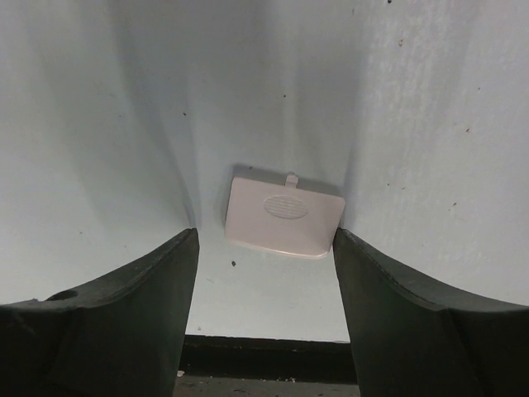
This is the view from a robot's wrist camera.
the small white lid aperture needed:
51 mm
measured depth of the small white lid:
149 mm
